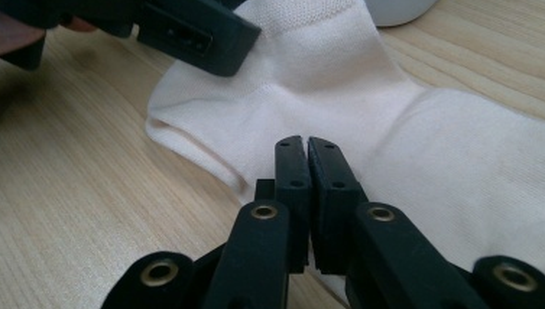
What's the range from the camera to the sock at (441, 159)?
0.106 m
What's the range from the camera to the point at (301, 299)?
0.096 m
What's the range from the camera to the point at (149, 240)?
0.111 m
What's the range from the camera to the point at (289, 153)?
0.087 m
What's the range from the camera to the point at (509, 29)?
0.144 m
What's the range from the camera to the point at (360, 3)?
0.099 m
